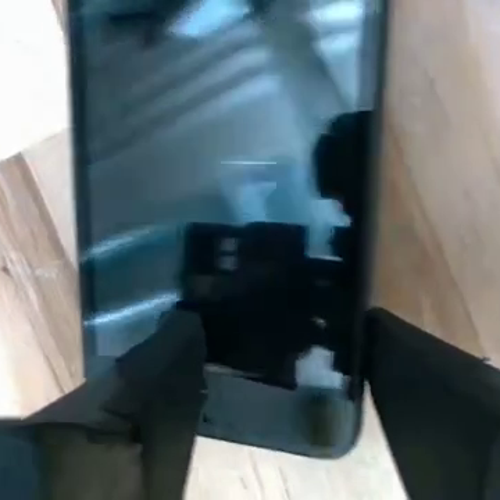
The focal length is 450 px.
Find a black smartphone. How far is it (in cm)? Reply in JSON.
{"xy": [225, 95], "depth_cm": 9.6}
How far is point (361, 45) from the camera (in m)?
0.091
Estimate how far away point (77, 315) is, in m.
0.127
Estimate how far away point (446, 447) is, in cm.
6.9
